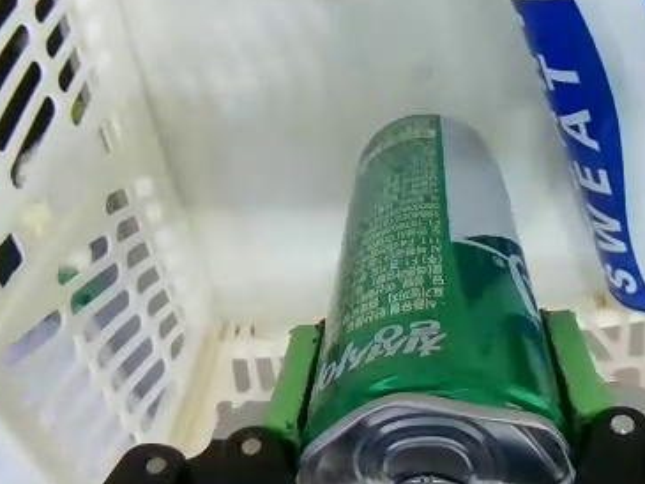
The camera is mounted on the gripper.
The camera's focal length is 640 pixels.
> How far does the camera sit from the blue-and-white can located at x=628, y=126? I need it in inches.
6.6 inches
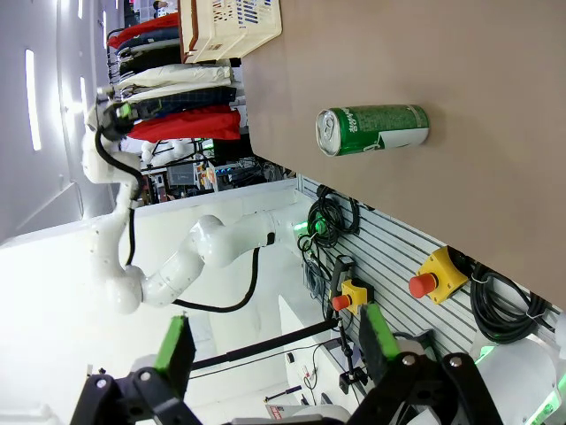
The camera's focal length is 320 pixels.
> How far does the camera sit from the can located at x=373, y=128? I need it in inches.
12.8 inches
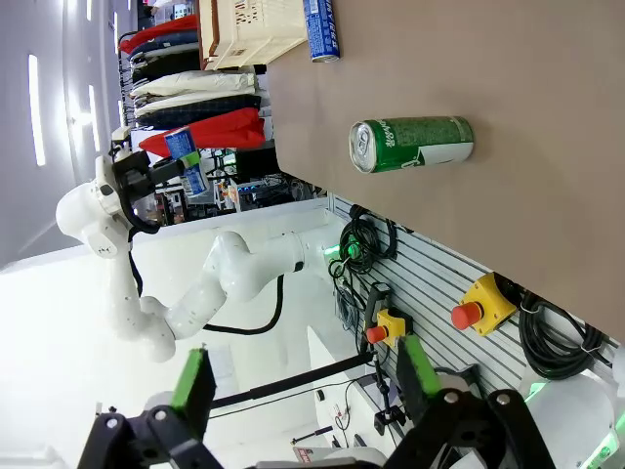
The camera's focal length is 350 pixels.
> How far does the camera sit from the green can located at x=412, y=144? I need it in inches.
12.7 inches
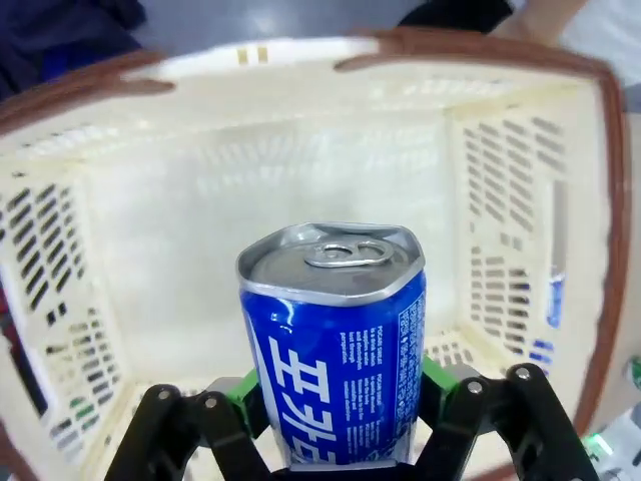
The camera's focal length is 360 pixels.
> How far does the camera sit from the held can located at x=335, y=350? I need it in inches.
3.6 inches
